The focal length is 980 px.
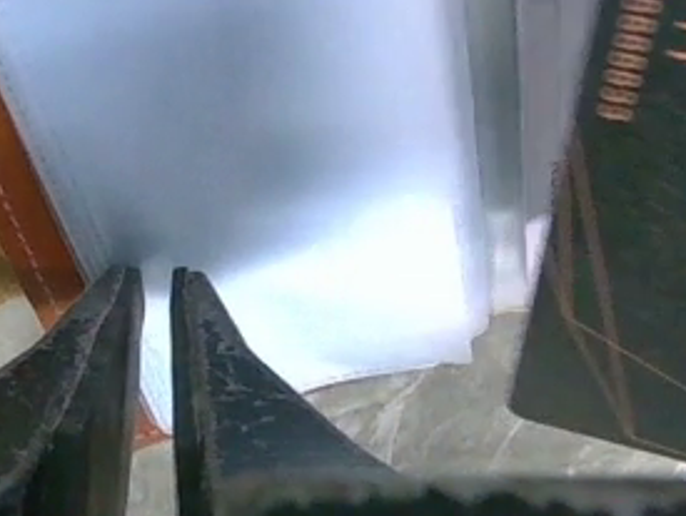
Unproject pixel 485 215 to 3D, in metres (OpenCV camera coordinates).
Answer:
(0.022, -0.007, 0.161)

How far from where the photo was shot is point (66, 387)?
94 millimetres

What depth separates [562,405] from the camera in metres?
0.145

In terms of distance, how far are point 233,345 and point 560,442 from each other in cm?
13.7

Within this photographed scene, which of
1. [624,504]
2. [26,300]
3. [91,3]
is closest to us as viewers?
[624,504]

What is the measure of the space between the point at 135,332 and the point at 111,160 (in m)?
0.024

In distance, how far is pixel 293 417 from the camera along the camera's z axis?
0.298 feet

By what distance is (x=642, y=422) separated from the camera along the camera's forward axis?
141 millimetres

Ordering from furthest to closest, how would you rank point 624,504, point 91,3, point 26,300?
point 26,300 > point 91,3 > point 624,504

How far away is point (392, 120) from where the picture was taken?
13.9 centimetres

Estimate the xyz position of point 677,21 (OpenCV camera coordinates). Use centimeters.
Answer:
(3.4, -2.4, 10.3)

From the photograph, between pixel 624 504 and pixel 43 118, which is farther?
pixel 43 118

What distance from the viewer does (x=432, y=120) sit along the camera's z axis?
14.2cm

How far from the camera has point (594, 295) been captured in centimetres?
13.0

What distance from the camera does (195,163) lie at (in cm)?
13.3

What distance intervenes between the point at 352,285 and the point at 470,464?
0.271 ft

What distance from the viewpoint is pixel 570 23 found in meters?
0.140

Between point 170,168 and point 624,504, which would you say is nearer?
point 624,504

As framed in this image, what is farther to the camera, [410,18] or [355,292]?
[355,292]

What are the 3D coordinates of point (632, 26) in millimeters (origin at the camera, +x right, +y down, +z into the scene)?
(30, -24, 105)

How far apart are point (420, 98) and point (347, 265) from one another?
0.098 ft

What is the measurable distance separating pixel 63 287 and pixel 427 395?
0.088 metres
